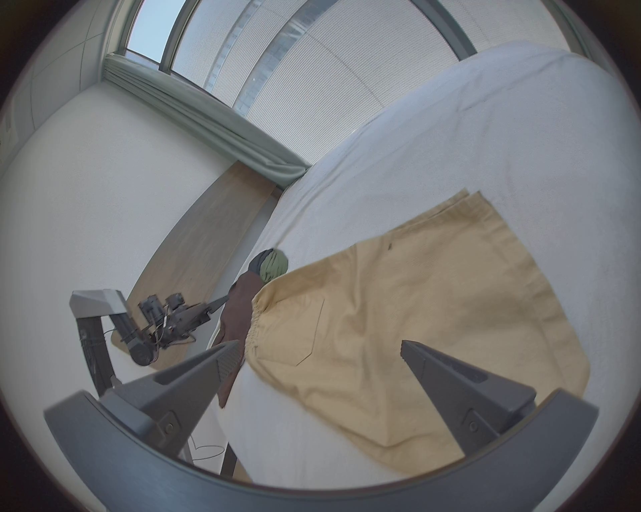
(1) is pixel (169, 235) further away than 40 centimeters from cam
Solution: yep
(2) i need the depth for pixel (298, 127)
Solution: 102.8 centimeters
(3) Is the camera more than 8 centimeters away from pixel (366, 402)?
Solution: yep
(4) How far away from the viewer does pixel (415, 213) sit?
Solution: 23.7 centimeters
